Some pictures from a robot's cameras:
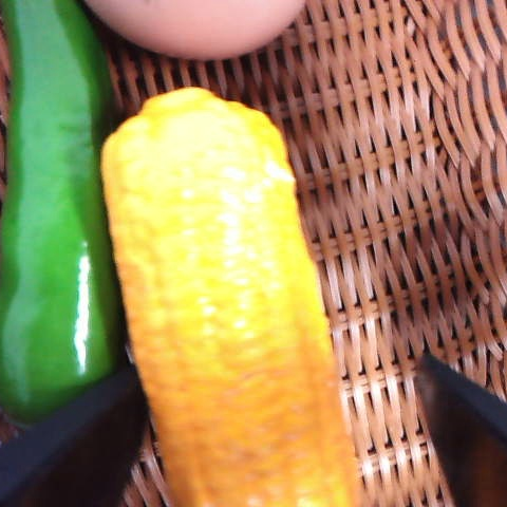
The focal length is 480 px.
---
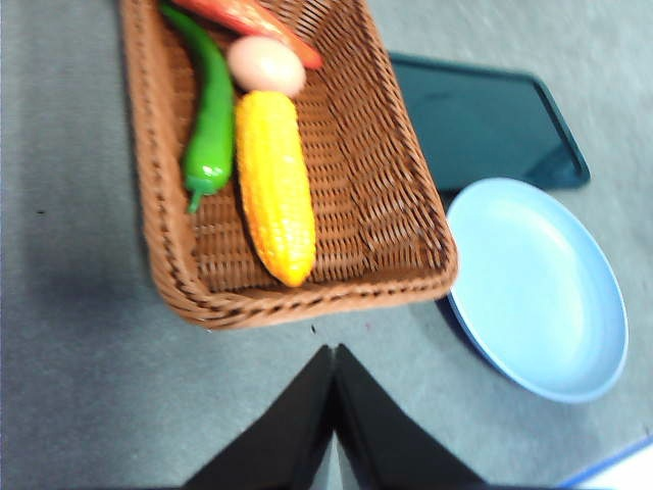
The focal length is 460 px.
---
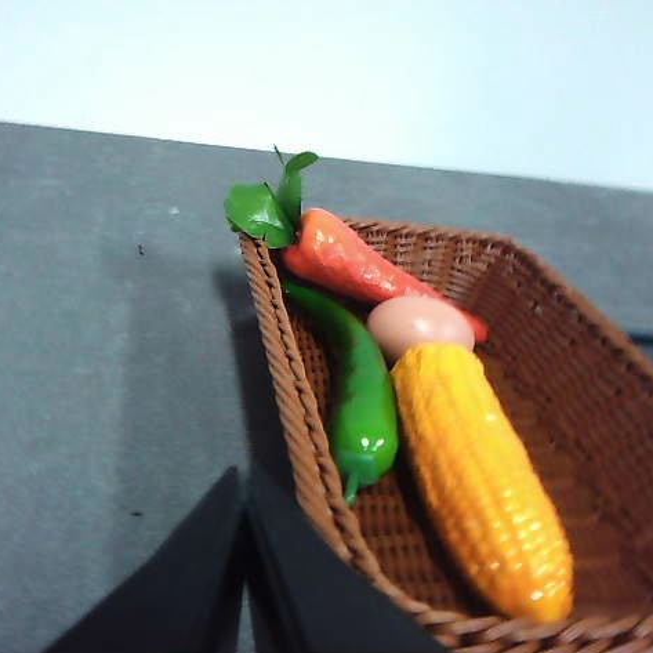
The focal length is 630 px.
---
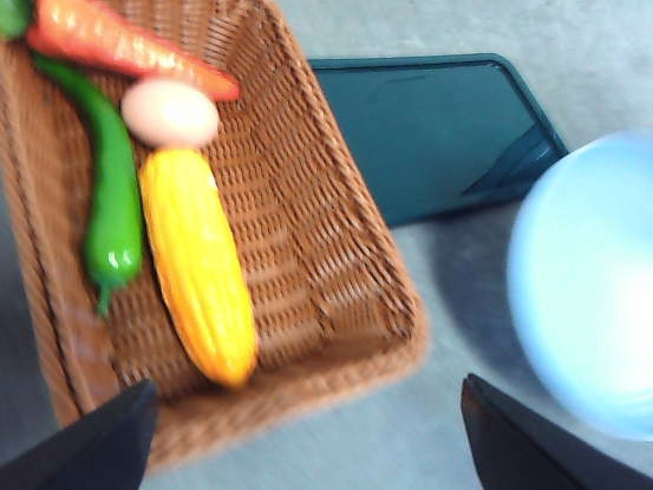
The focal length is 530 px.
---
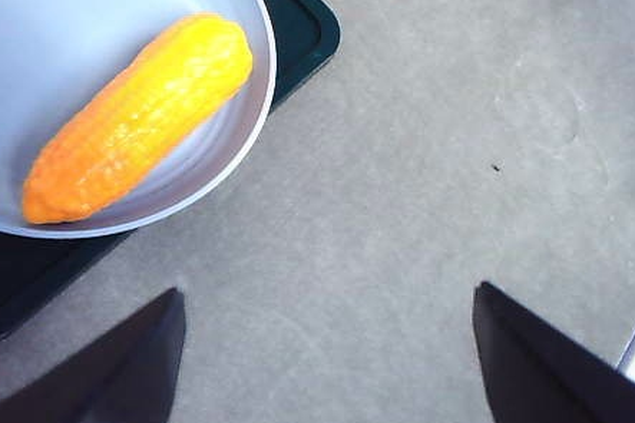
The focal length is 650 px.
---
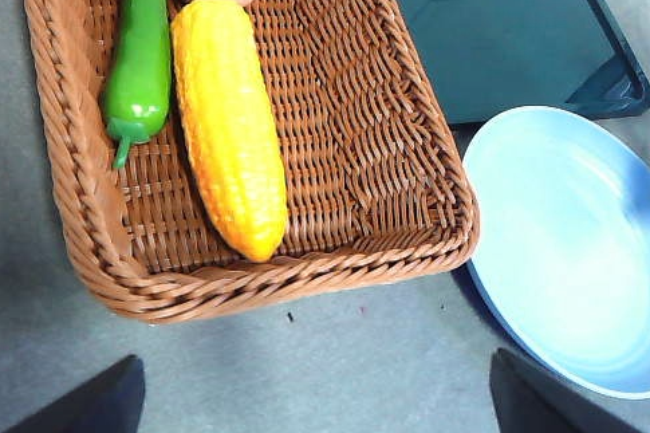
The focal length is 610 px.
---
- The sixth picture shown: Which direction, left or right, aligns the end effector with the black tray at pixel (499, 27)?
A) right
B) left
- A) right
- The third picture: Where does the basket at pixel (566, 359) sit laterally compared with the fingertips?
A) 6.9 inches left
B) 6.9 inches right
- B) 6.9 inches right
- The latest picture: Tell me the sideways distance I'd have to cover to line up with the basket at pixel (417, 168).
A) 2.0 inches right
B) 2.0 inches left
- A) 2.0 inches right
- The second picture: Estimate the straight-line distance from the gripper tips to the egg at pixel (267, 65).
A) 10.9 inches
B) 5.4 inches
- A) 10.9 inches
